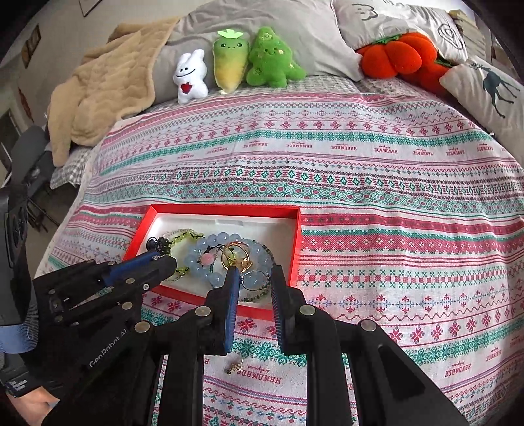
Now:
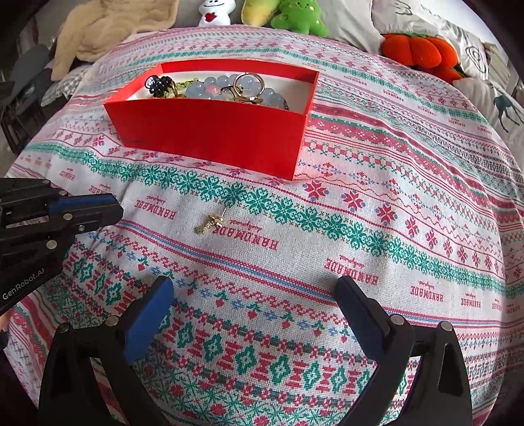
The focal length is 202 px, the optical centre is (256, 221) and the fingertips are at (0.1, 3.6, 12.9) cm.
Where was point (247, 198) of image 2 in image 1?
[256, 351]
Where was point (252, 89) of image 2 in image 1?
[241, 256]
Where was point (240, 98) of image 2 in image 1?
[232, 260]
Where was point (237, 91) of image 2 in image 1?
[228, 253]
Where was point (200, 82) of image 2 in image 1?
[194, 240]
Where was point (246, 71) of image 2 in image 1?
[232, 213]
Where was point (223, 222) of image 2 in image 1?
[243, 367]
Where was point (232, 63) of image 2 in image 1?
[216, 207]
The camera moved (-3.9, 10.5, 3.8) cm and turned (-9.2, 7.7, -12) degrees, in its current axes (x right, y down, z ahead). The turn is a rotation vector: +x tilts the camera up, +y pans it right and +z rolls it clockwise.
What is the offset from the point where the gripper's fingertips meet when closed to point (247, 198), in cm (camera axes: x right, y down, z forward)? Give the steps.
Match in image 1: (256, 351)
Lens distortion: too large to triangulate
Estimated depth: about 13.6 cm
Right of the camera = (x - centre x) * depth / focal length = (247 - 256) * 13.6 / 202 = -0.6 cm
Down from the camera = (y - centre y) * depth / focal length = (198 - 221) * 13.6 / 202 = -1.5 cm
From the fingertips = (right, down, depth) - fingertips = (-0.6, -1.5, 13.6) - (0.1, 3.6, 12.9) = (-0.7, -5.1, 0.7) cm
Between the fingers? no
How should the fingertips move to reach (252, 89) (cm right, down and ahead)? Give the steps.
Match in image 1: (241, 256)
Lens distortion: too large to triangulate
Estimated depth: about 14.9 cm
Right of the camera: about -0.3 cm
Down from the camera: about -11.5 cm
From the fingertips = (right, down, depth) - fingertips = (-0.3, -11.5, 14.9) - (0.1, 3.6, 12.9) = (-0.4, -15.1, 2.0) cm
Between the fingers? no
